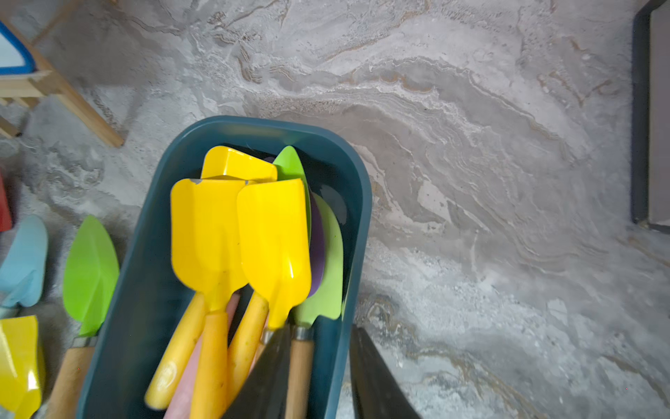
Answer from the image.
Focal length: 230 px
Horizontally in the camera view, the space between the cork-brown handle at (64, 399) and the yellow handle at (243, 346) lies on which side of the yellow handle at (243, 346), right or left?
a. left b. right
a
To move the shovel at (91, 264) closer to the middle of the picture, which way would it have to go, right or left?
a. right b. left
a
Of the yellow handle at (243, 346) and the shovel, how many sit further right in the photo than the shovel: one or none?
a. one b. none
a
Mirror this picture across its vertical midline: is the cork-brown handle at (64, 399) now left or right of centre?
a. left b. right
b
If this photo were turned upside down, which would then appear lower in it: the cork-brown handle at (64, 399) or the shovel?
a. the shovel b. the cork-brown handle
a
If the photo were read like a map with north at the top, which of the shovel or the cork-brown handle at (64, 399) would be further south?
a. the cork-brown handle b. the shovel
a
